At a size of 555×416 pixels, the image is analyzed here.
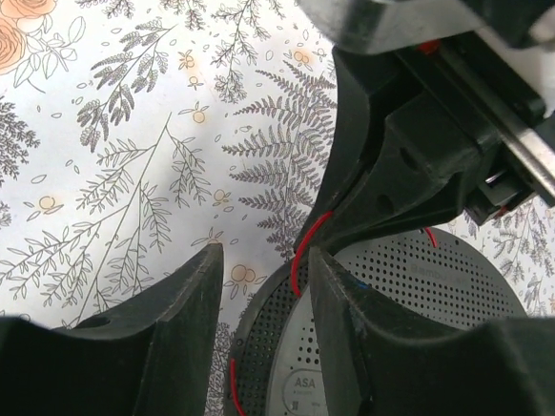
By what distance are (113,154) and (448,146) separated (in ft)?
0.638

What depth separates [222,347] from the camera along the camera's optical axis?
0.225m

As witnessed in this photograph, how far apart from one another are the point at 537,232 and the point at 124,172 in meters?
0.397

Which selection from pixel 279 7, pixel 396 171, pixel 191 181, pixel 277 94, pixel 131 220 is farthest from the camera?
pixel 279 7

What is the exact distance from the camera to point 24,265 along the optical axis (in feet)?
0.625

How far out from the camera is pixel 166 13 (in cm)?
26.2

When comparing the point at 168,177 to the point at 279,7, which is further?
the point at 279,7

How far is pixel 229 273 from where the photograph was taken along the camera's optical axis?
237mm

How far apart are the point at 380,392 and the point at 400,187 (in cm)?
7.1

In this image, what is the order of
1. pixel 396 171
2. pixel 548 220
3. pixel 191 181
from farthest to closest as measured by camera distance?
pixel 548 220 > pixel 191 181 > pixel 396 171

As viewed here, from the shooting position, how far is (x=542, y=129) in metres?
0.088

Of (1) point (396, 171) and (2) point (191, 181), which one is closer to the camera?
(1) point (396, 171)

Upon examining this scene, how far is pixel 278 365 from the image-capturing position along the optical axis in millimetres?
169

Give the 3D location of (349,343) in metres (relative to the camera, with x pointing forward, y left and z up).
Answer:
(0.074, -0.014, -0.027)

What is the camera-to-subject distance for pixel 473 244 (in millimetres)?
340

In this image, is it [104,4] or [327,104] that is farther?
[327,104]

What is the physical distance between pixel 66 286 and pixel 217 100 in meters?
0.153

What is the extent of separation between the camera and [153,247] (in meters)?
0.221

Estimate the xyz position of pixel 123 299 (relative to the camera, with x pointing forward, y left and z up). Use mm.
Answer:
(208, 87, -51)

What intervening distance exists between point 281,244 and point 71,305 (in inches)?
5.18

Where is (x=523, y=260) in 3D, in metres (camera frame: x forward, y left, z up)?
(0.366, -0.239, -0.051)

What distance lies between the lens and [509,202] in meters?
0.143

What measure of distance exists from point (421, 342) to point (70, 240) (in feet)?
0.679
